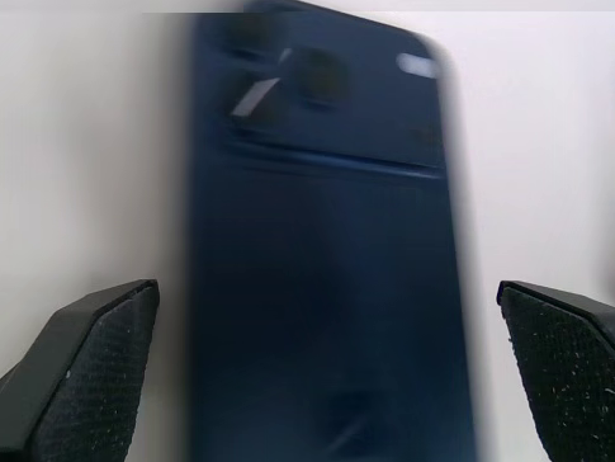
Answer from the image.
Input: When you look at this picture and think about how far things are from the camera, which would you say is nearer, the spot at pixel 348,170 or the spot at pixel 604,317?
Output: the spot at pixel 604,317
Input: When you look at this picture and think about how far things are from the camera, which would you say is nearer, the spot at pixel 165,270 or the spot at pixel 88,386?
Output: the spot at pixel 88,386
Input: When you look at this picture and think about how far things are from the camera, which would you say is nearer, the spot at pixel 353,151 or the spot at pixel 89,297?
Output: the spot at pixel 89,297
Input: Please tell me the depth of the spot at pixel 195,225 as seen from the camera. In cm, please. Round it.
Output: about 10 cm
Input: How far is it from the spot at pixel 604,317 over to the spot at pixel 353,151, in cm? Round it.
Output: about 7 cm
